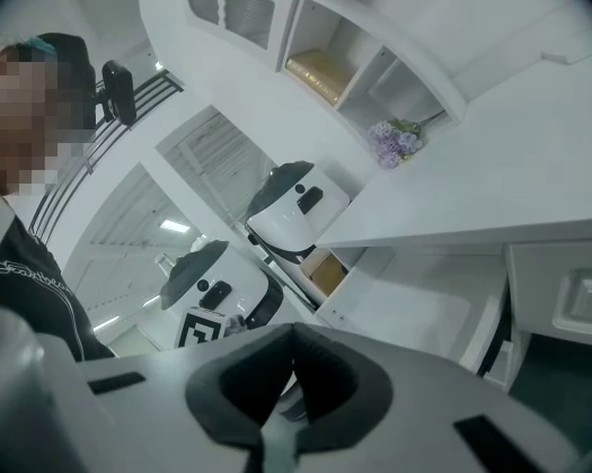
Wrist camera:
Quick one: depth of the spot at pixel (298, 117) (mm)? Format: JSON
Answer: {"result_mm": 944}
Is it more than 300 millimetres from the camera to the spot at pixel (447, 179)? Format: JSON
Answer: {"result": false}
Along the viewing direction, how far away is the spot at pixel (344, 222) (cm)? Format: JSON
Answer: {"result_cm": 40.1}
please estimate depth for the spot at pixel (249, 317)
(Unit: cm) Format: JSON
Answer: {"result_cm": 74.2}
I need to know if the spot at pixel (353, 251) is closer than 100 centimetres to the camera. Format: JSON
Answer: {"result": true}
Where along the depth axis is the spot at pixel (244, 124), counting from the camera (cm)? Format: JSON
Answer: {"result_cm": 143.5}
